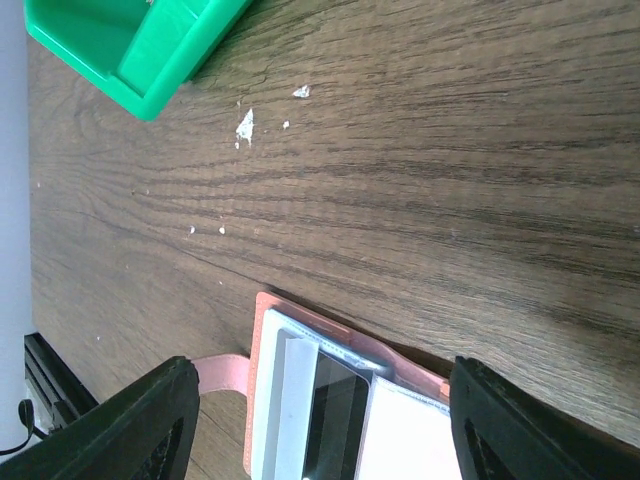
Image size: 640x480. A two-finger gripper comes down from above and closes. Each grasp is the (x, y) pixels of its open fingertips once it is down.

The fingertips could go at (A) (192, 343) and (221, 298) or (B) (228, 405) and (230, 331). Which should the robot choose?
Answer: B

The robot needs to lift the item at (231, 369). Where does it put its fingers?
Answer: [[219, 352], [243, 385]]

